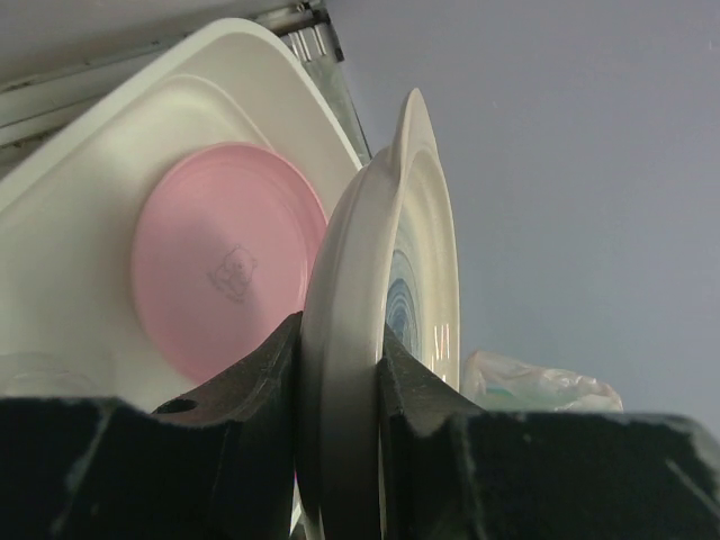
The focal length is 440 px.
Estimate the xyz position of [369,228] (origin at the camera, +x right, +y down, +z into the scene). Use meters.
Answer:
(0.003, -0.012, 0.116)

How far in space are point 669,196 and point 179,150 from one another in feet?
1.48

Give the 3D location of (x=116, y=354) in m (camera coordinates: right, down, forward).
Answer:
(-0.162, 0.055, 0.292)

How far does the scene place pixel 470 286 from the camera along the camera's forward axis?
0.62m

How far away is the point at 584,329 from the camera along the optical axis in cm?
56.6

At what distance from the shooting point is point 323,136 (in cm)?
36.7

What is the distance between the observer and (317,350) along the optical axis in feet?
0.34

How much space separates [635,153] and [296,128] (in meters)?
0.32

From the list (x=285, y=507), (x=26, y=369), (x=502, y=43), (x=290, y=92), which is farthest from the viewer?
(x=502, y=43)

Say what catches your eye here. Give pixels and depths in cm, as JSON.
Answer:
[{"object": "tub", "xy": [90, 169], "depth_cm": 27.4}, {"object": "pink plate", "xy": [214, 270], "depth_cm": 35.2}]

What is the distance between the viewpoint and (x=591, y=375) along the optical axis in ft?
1.98

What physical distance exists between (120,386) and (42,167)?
16.2 centimetres

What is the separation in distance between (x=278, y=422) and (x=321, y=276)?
4.0cm

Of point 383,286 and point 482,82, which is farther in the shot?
point 482,82

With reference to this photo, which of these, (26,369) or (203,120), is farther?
(203,120)

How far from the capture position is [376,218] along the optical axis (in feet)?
0.39

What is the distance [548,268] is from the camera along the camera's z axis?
54.1 cm

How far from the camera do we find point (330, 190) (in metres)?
0.41
